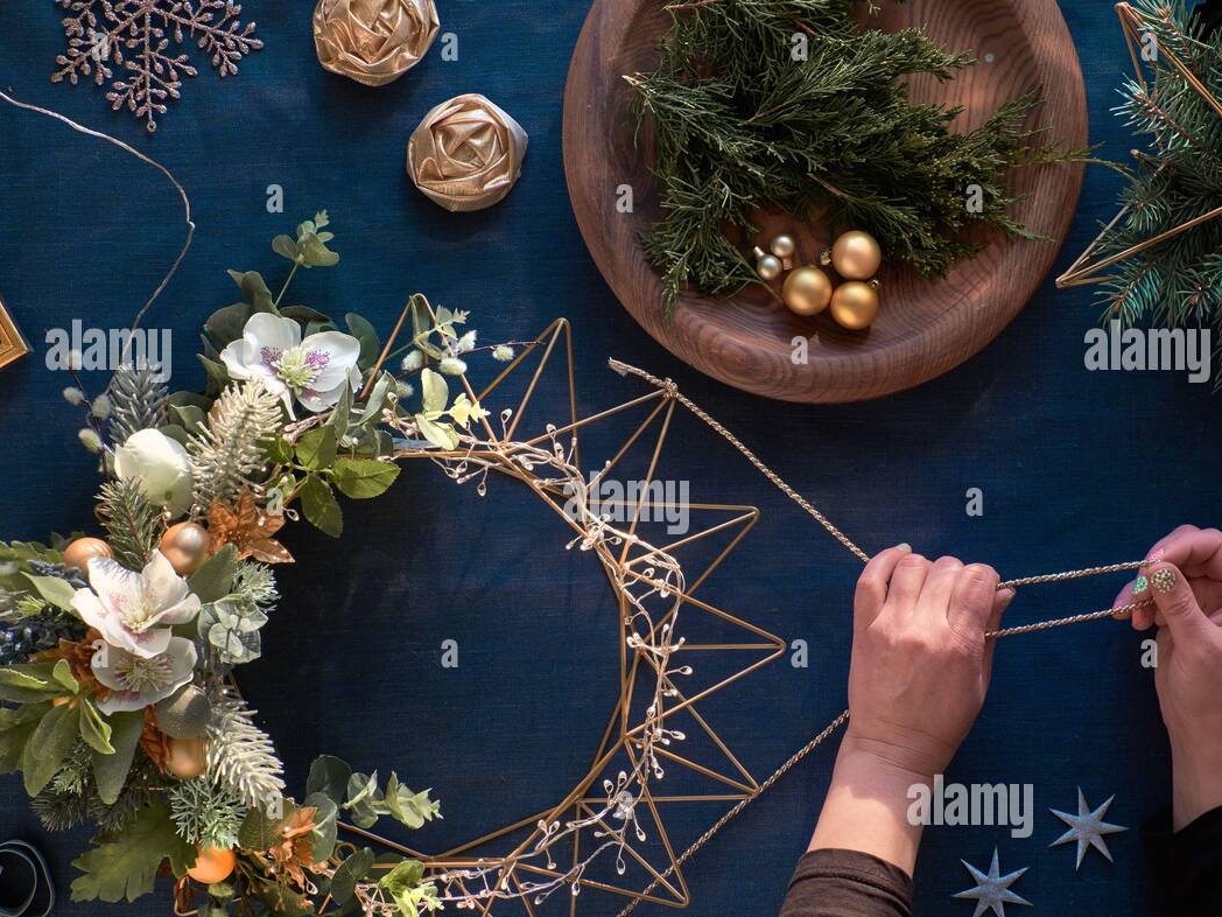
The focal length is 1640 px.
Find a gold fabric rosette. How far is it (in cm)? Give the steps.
Pixel: (465, 154)
Edges: (414, 182), (519, 125)
Size in the image = sqrt((519 - 414)^2 + (182 - 125)^2) = 119 px
True size: about 6.7 cm
Depth = focal length * true size / size in the image = 1640 * 6.7 / 119 = 92.3 cm
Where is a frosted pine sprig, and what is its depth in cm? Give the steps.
Pixel: (232, 443)
Edges: (199, 513), (261, 384)
Size in the image = sqrt((261 - 199)^2 + (513 - 384)^2) = 143 px
True size: about 7.4 cm
Depth = focal length * true size / size in the image = 1640 * 7.4 / 143 = 84.9 cm
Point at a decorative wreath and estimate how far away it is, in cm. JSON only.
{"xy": [208, 603], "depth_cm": 82.4}
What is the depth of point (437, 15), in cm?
93.1
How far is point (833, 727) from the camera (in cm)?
93.3
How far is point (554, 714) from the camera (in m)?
0.939
